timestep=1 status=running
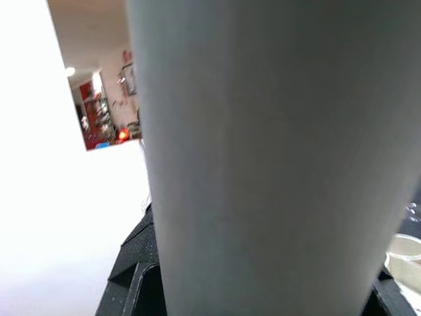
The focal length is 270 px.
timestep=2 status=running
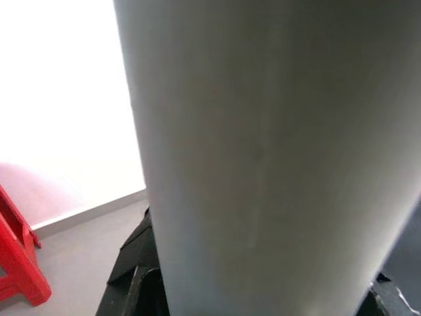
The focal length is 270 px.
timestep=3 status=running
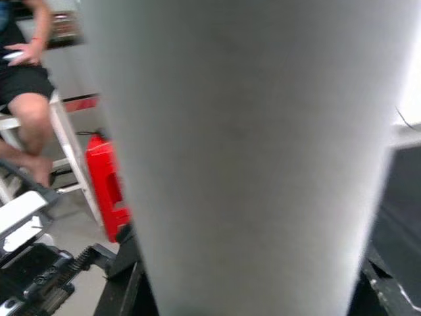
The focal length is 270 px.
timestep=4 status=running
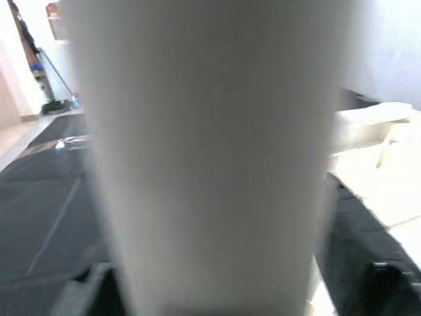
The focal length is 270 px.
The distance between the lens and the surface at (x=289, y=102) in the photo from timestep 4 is 39 millimetres.
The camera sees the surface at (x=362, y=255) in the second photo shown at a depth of 53 millimetres.
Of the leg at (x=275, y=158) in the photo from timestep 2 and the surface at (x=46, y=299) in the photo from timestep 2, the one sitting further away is the surface at (x=46, y=299) in the photo from timestep 2.
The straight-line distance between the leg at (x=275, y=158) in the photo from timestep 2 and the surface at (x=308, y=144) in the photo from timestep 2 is 5 millimetres.
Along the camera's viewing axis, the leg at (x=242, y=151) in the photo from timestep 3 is 41 millimetres out.
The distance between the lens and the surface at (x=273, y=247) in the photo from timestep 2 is 49 millimetres.
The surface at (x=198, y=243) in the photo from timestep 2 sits 53 millimetres from the camera.
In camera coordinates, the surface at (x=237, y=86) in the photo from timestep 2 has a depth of 39 millimetres.
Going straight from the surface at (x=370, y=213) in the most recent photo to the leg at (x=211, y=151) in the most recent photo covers 52 millimetres.
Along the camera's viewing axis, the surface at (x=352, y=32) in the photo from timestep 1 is 39 millimetres out.
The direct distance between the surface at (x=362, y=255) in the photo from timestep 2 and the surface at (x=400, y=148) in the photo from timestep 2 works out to 24 millimetres.
